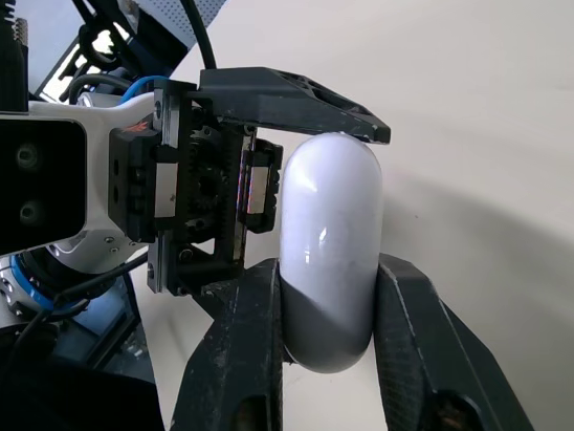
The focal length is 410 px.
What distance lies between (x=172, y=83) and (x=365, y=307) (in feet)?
0.328

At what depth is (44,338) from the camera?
30.2 centimetres

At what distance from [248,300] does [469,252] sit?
5.75 inches

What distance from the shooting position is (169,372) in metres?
0.296

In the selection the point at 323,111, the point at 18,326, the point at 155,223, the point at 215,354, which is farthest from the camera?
the point at 18,326

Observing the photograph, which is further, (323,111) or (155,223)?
(155,223)

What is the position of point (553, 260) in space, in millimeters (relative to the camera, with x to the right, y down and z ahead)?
(108, 18, 163)

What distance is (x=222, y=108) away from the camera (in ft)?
0.435

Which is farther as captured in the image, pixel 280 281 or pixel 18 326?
pixel 18 326

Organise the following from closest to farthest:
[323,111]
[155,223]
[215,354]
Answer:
[215,354] < [323,111] < [155,223]

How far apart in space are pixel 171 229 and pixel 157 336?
0.209 meters

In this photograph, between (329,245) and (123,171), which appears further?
(123,171)

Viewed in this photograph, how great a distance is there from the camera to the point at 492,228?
0.613 ft

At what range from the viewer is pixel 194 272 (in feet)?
0.515

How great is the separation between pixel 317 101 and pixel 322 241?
0.038 m

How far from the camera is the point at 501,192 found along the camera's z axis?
193 millimetres

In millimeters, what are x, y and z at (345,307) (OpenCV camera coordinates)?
(11, 18, 80)

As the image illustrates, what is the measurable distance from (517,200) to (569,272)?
0.041 metres

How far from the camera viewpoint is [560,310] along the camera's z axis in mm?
152

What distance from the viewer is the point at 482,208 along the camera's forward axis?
7.69 inches

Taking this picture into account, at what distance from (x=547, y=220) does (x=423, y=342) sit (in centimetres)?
14.1

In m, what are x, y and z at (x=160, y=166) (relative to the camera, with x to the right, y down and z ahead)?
(-0.043, -0.017, 0.140)

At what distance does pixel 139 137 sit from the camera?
13.8cm
